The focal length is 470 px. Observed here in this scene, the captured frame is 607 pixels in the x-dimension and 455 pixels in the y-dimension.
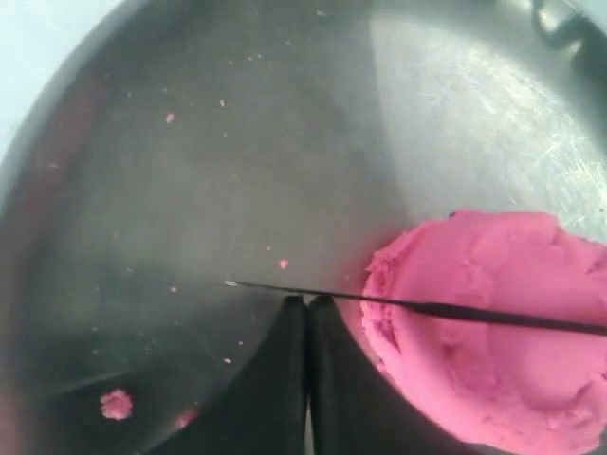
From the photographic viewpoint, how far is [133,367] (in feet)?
0.377

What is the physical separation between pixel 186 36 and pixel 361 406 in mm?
100

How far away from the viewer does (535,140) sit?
17.7cm

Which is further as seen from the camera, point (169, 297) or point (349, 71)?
point (349, 71)

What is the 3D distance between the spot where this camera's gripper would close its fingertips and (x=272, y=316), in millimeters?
15

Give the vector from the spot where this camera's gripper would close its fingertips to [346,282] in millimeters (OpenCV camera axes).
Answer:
(11, -9, 20)

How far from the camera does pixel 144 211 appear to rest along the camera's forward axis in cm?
11.9

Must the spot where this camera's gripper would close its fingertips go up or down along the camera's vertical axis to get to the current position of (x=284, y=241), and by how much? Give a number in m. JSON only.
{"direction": "up", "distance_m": 0.022}

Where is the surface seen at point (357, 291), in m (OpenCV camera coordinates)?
(0.016, 0.026, 0.141)

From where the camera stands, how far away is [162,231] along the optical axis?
0.399ft

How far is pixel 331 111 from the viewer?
0.148 m

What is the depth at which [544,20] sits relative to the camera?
17.5 centimetres

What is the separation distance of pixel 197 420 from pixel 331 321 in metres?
0.040

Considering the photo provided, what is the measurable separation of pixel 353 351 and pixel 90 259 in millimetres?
66

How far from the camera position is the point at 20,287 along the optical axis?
0.335ft

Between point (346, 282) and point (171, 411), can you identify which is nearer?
point (171, 411)

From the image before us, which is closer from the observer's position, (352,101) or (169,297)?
(169,297)

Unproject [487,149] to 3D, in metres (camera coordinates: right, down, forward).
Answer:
(0.066, -0.021, 0.168)

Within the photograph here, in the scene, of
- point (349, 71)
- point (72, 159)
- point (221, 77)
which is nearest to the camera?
point (72, 159)

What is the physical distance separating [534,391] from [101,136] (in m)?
0.129

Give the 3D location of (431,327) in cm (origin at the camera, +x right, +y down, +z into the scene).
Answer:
(3.5, 3.3, 13.0)

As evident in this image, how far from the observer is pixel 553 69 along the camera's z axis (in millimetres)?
182

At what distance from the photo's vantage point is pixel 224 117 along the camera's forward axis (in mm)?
132

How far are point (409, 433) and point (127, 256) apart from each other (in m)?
0.081

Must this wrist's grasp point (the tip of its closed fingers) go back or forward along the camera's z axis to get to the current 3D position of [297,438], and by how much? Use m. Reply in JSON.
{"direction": "back", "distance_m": 0.058}

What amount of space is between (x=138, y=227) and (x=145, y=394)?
0.041 meters

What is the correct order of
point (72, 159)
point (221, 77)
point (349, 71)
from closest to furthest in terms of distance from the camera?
point (72, 159) → point (221, 77) → point (349, 71)
